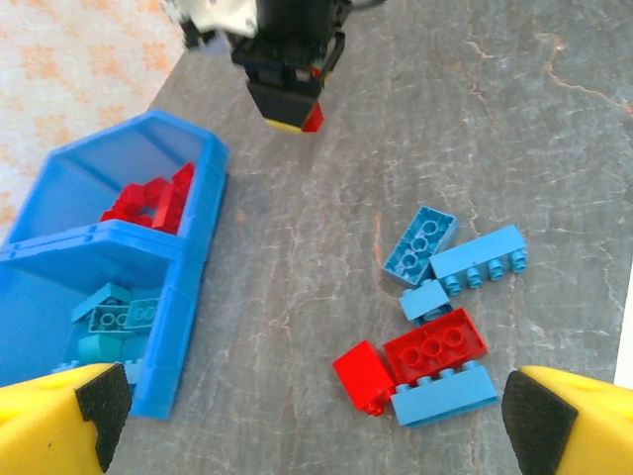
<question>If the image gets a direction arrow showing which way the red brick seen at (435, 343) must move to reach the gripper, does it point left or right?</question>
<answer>left</answer>
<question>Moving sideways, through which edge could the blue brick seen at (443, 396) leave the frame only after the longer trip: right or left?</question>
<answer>left</answer>
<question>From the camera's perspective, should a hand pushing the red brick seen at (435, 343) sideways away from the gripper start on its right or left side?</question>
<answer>left</answer>
